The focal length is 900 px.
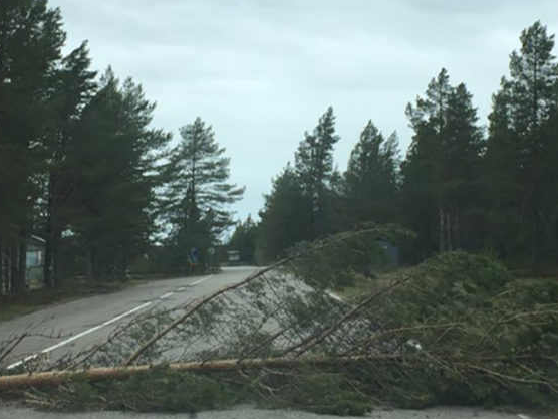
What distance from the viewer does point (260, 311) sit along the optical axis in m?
12.0

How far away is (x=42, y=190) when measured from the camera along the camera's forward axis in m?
42.2

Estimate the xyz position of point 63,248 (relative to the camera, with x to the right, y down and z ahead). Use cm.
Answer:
(-1295, 236, 5394)

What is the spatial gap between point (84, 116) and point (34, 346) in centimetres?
3418

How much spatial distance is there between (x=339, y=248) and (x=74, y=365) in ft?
13.4

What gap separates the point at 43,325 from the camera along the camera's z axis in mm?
23564

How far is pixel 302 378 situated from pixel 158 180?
194 feet

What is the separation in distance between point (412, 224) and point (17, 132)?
5114cm

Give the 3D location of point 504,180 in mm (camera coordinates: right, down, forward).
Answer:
(15280, -1970, 60748)

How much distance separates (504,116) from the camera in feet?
209

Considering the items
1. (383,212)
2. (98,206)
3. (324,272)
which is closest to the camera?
(324,272)

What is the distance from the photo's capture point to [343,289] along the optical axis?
12395mm

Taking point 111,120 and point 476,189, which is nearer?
point 111,120

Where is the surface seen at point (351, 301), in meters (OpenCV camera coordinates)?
(0.96, 1.21, 11.75)

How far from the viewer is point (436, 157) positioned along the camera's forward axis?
67700mm

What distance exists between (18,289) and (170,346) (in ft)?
110

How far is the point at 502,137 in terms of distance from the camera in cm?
6182

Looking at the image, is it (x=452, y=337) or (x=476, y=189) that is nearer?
(x=452, y=337)

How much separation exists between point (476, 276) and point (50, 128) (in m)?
32.3

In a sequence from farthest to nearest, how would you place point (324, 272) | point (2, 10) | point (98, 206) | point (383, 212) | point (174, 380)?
point (383, 212) > point (98, 206) > point (2, 10) > point (324, 272) > point (174, 380)

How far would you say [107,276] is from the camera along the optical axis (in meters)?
72.8

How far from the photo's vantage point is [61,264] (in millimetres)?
59956

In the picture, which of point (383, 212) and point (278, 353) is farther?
point (383, 212)
